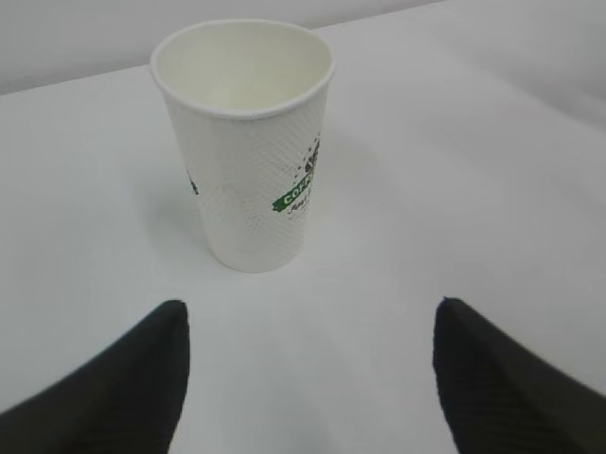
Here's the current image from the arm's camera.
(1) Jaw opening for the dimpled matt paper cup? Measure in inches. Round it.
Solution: 3 in
